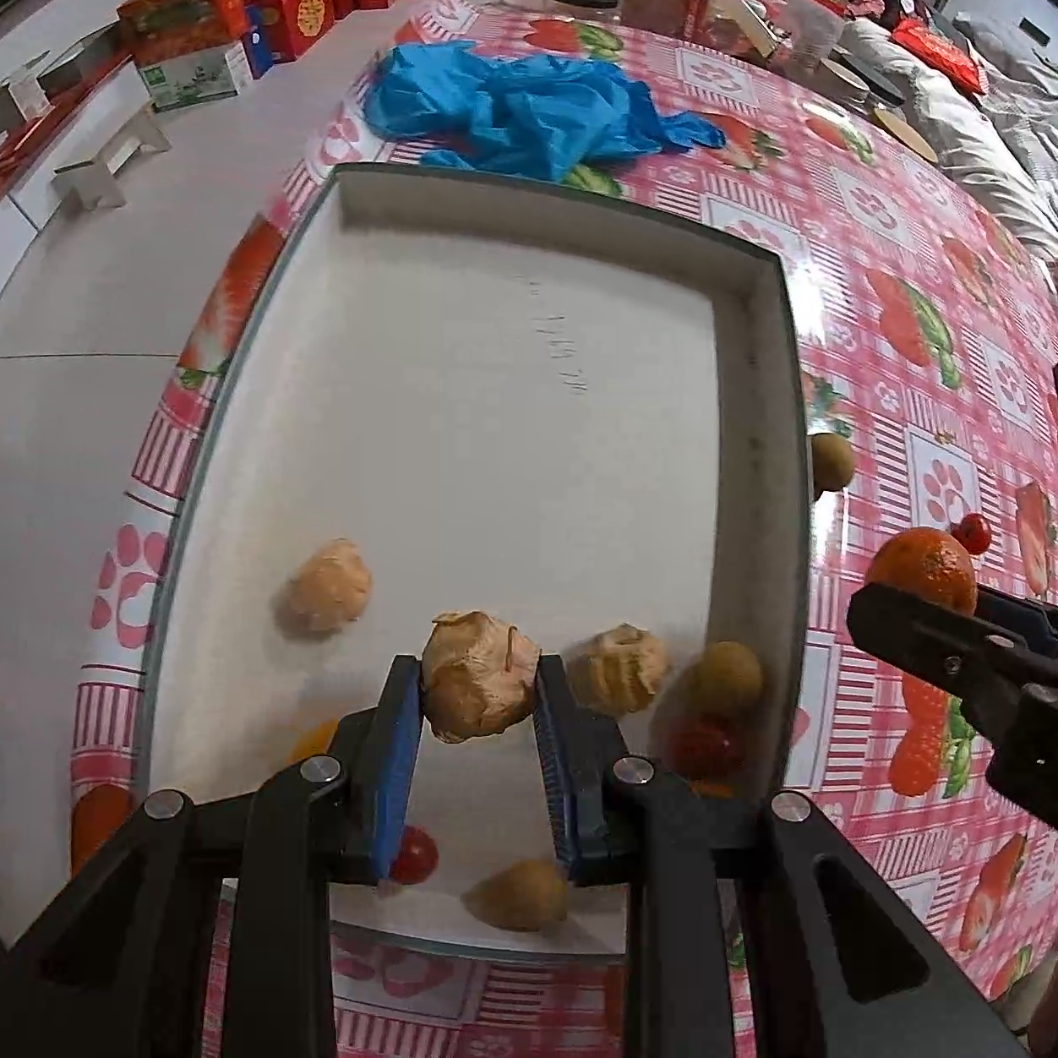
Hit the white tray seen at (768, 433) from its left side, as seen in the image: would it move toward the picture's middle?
no
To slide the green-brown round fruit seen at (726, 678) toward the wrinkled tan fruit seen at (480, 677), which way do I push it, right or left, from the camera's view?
left
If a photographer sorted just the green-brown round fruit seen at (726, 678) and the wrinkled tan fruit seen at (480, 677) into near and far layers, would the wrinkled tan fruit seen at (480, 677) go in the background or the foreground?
the foreground
